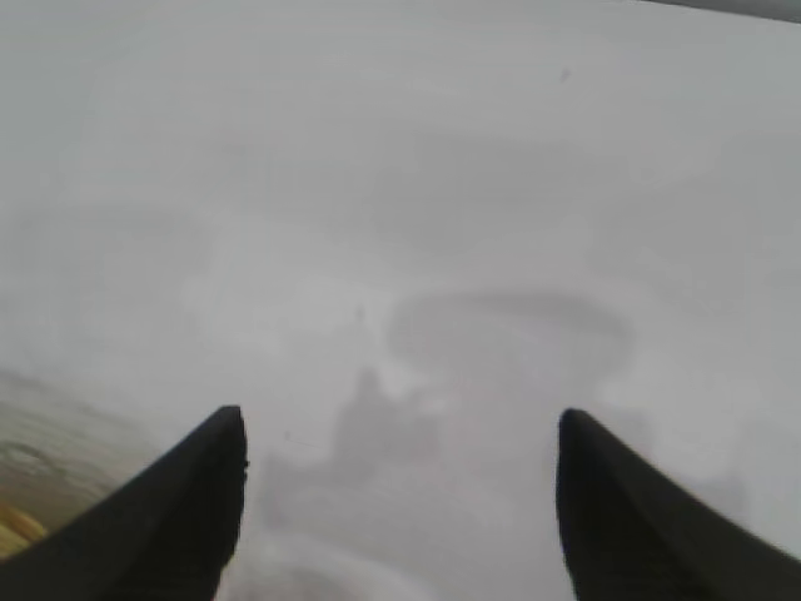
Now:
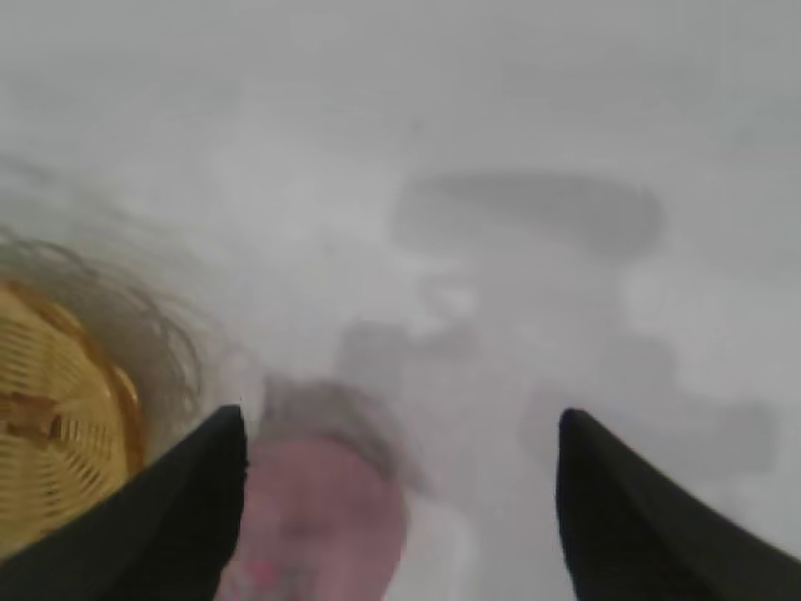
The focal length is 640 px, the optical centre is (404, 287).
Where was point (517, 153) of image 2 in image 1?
[449, 331]
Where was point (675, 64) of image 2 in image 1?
[574, 246]
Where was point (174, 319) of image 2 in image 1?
hidden
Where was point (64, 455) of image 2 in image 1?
out of view
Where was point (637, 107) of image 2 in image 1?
[548, 284]
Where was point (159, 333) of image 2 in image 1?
hidden
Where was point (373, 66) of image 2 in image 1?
[317, 265]
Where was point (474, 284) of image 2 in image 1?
[423, 455]
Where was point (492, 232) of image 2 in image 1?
[434, 404]
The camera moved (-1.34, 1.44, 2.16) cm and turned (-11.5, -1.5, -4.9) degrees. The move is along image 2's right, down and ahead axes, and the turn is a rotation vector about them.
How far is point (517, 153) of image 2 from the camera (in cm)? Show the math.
Same point in image 1: (449, 331)
Lens distortion: small
With the camera's turn undone = (449, 331) rotated by (11.5, 1.5, 4.9) degrees = (468, 207)
Disparity in y = 207 − 153 = 54 px
Pixels from centre = 207 − 287 = -80 px
Depth = (focal length × move down − pixels from centre × move ahead) ÷ disparity = (640 × 1.44 − (-80) × 2.16) ÷ 54 = (921.6 − (-172.8)) ÷ 54 = 1094.4 ÷ 54 = 20.3 cm
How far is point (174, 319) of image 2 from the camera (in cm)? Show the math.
Same point in image 1: hidden, so can't triangulate
Depth ≈ 22.7 cm
